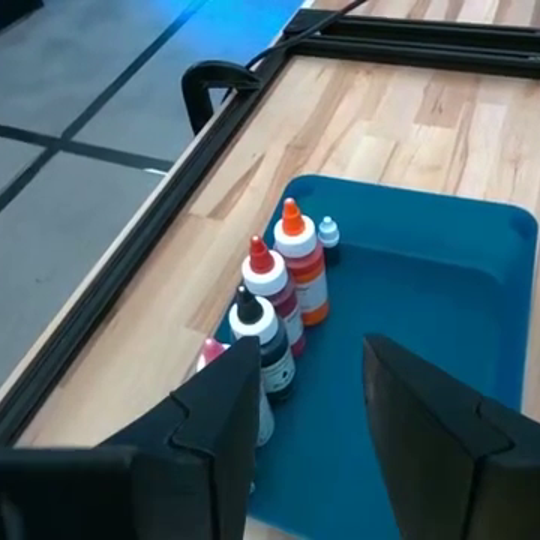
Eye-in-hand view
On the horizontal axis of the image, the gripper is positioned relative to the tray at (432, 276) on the left.
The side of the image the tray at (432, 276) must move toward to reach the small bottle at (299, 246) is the left.
